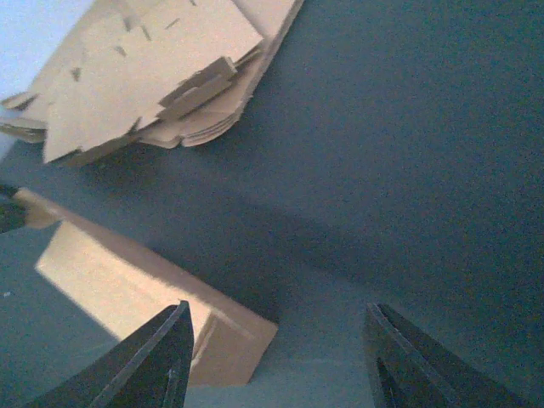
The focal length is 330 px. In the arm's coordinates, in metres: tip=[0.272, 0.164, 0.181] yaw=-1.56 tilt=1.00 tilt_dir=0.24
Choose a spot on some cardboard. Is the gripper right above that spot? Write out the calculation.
Cardboard: at (116, 280)
Going straight down, the gripper lands at: (360, 361)
Error right in the image ≈ -0.149 m
Error up in the image ≈ 0.049 m
Image right, in the arm's axes = (cos(yaw), sin(yaw)) = (cos(-1.56), sin(-1.56)) = (0.011, -1.000)
Image up, in the arm's axes = (-sin(yaw), cos(yaw)) = (1.000, 0.011)
Move = error right × image right + error up × image up = -0.149 × (0.011, -1.000) + 0.049 × (1.000, 0.011) = (0.047, 0.150) m
New position = tip + move = (0.272, 0.164) + (0.047, 0.150) = (0.319, 0.314) m
Length of the move = √(0.047² + 0.150²) = 0.157 m
Lined up (within 0.02 m)? 0.157 ≥ 0.02, so no
